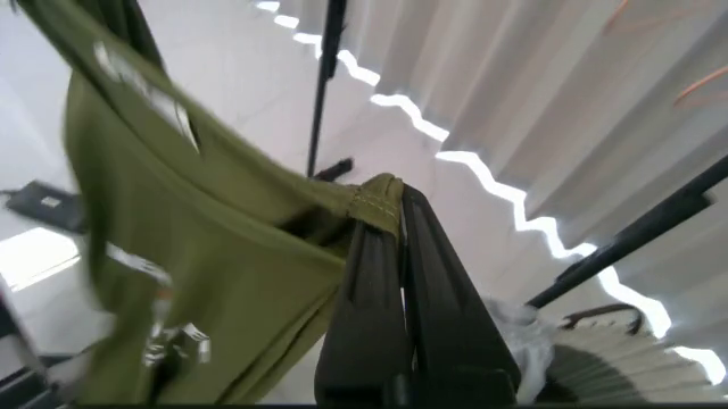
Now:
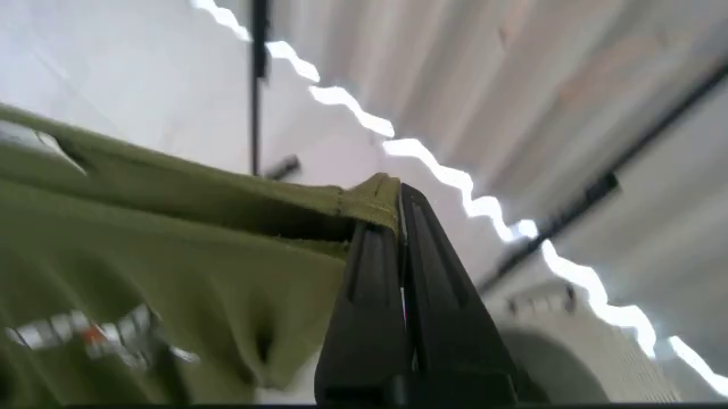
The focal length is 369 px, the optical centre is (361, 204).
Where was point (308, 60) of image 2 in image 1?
[371, 69]
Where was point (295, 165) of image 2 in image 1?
[348, 167]
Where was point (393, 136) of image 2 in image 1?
[446, 144]
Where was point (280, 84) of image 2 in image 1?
[341, 89]
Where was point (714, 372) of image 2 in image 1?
out of view
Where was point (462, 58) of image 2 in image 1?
[529, 69]
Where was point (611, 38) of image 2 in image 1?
[701, 51]
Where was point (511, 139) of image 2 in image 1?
[576, 154]
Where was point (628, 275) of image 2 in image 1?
[702, 311]
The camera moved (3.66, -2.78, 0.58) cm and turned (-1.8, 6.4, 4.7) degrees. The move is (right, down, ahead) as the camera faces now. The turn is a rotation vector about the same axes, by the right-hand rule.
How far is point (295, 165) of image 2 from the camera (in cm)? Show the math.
In image 1: (348, 167)
Lens distortion: small
Corrected for the turn = (348, 167) rotated by (1.8, -6.4, -4.7) degrees = (303, 158)
Parallax in x = 303 − 295 = 8 px, too small to triangulate
Depth by eye ≈ 132.9 cm
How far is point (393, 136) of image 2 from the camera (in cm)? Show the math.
In image 1: (446, 144)
Lens distortion: small
Corrected for the turn = (446, 144) rotated by (1.8, -6.4, -4.7) degrees = (398, 128)
Parallax in y = 128 − 136 = -8 px, too small to triangulate
Depth by eye ≈ 152.3 cm
